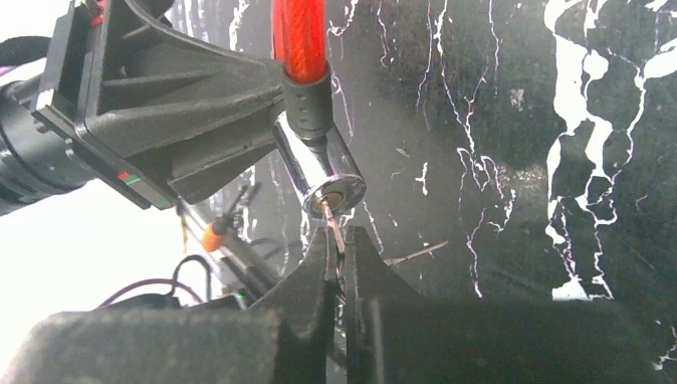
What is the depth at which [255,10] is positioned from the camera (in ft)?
1.12

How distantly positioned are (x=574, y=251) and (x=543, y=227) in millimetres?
13

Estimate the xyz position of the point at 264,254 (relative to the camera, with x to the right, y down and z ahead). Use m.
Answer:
(-0.070, 0.060, 0.420)

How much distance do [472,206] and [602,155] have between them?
0.195 ft

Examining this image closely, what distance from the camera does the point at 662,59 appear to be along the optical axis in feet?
0.38

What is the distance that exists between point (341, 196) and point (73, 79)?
0.413ft

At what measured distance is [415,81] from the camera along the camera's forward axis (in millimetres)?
202

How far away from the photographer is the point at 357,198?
158 millimetres

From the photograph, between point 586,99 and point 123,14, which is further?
point 123,14

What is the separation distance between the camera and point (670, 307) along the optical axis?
126mm

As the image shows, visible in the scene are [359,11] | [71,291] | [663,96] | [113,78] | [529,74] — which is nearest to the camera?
[663,96]

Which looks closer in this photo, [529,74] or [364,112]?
[529,74]

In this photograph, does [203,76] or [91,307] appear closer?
[203,76]

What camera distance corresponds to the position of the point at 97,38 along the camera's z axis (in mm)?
202

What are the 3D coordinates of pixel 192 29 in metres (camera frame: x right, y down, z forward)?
(-0.170, -0.189, 0.504)

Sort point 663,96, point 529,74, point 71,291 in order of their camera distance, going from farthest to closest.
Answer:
1. point 71,291
2. point 529,74
3. point 663,96

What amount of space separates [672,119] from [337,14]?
0.18 metres

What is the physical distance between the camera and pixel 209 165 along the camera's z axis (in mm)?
200

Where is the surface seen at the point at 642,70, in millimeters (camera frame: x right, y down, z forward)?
(88, -35, 121)

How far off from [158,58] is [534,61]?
160 millimetres

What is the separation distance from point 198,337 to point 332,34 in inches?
9.64

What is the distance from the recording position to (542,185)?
0.509ft

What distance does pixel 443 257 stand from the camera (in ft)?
0.68
